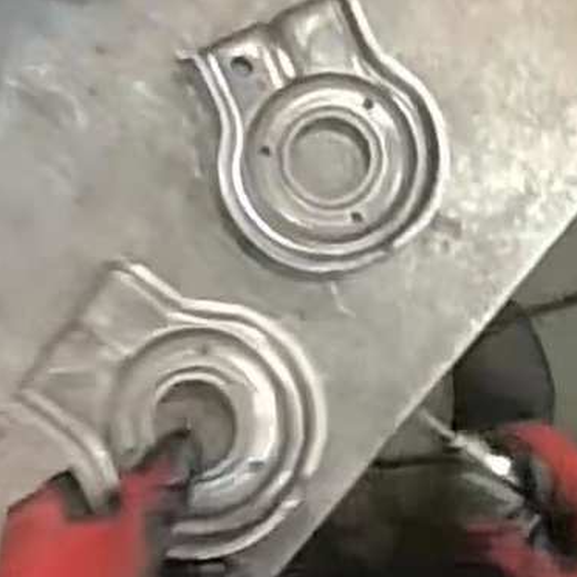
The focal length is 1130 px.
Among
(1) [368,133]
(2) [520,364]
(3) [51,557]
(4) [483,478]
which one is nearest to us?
(3) [51,557]

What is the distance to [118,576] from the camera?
0.414 metres

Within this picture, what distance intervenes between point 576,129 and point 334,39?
122 mm

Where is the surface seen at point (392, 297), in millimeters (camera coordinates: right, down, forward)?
(49, 4, 535)

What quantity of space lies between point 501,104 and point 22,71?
232 mm

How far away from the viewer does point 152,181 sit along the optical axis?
0.543 meters

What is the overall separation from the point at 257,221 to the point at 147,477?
0.138 metres

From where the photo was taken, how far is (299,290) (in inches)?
21.08

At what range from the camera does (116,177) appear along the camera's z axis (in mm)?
542

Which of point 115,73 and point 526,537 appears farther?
point 115,73

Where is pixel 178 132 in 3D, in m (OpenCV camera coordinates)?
(-0.053, -0.076, 0.546)

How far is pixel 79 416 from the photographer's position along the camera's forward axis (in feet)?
1.585

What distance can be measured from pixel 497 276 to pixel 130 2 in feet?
0.723

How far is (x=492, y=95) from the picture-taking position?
54.2cm

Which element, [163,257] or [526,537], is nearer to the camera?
[526,537]

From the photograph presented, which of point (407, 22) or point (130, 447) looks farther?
point (407, 22)

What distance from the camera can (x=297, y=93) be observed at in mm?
531

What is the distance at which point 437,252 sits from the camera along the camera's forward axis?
537 millimetres

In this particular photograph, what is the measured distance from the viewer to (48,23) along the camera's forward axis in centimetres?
54.8

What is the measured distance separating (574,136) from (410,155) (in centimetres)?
8.0

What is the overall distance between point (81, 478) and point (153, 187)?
0.151 meters

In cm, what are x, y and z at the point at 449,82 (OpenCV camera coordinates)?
(7.7, -9.9, 54.3)

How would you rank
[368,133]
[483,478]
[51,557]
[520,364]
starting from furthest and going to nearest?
[520,364] > [368,133] > [483,478] > [51,557]
